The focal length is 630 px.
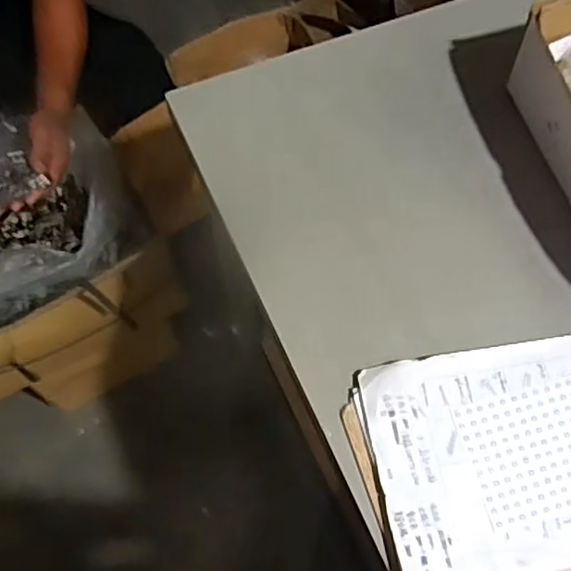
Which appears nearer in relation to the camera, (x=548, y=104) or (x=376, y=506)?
(x=376, y=506)

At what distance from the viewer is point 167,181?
1.099 meters

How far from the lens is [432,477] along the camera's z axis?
1.794 ft

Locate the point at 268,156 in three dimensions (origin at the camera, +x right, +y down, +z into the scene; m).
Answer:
(-0.015, -0.130, 0.710)

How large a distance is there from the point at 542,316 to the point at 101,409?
1.049m

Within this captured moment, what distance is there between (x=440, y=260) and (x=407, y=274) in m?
0.039

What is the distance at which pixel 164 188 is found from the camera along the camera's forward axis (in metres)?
1.100

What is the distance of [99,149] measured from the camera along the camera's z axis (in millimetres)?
1157

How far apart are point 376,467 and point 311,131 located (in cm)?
37.3

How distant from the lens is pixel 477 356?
1.978ft

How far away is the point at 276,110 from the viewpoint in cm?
72.2

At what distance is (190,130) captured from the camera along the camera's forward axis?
73.8 centimetres

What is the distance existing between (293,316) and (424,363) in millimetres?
143

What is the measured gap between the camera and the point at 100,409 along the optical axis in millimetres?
1395

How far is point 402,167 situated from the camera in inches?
28.38

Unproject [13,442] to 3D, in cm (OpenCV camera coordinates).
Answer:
(-60.4, 36.0, 139.3)

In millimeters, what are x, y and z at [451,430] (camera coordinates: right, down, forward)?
(158, 139, 567)

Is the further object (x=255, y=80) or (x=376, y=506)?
(x=255, y=80)

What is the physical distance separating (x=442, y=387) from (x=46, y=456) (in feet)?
3.656

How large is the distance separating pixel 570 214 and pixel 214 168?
15.20 inches
